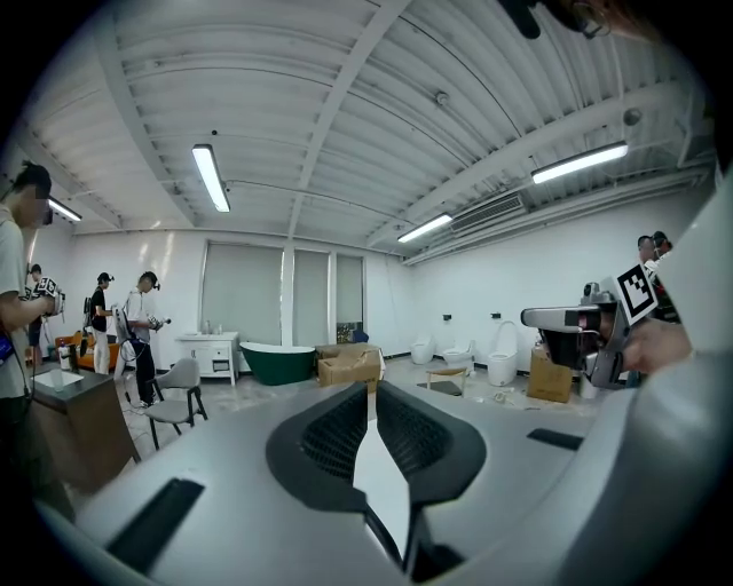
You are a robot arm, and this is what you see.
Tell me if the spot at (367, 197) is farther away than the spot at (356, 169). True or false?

true

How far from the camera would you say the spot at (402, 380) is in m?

2.94

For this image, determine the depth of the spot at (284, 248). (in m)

3.33

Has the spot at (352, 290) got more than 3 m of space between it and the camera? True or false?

true

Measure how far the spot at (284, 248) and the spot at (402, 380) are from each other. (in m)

3.46

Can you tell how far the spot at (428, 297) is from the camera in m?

4.45

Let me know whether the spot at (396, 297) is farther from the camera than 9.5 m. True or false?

false

